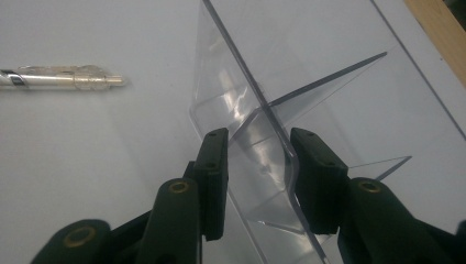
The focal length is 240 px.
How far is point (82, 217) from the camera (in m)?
0.135
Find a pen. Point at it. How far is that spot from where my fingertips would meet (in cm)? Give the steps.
Where the fingertips would meet: pixel (251, 145), depth ≈ 11.2 cm
Pen: pixel (86, 77), depth ≈ 15.2 cm
Forward = object depth - fingertip depth = 15.2 - 11.2 = 4.0 cm
Right of the fingertips ≈ -10.3 cm
Down from the fingertips ≈ -4.1 cm
Total distance = √(forward² + right² + down²) = √(4.0² + (-10.3)² + (-4.1)²) = 11.8 cm
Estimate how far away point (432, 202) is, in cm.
19.2
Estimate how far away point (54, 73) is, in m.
0.149
